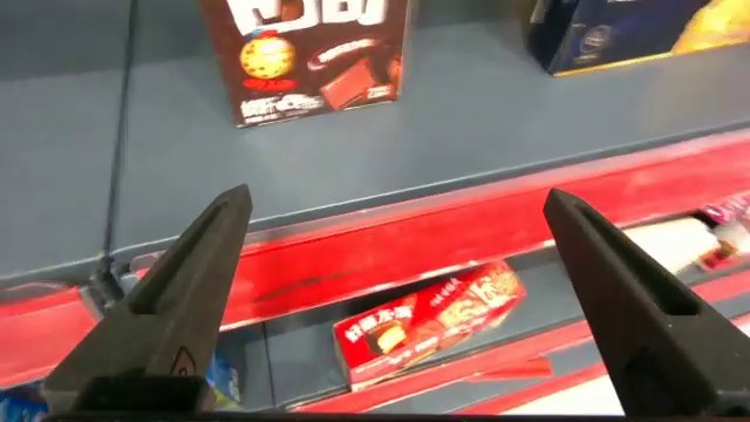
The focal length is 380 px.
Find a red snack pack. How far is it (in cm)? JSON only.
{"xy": [428, 322], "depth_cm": 46.0}
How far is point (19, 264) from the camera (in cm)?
15.1
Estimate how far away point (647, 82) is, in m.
0.230
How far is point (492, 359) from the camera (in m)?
0.555
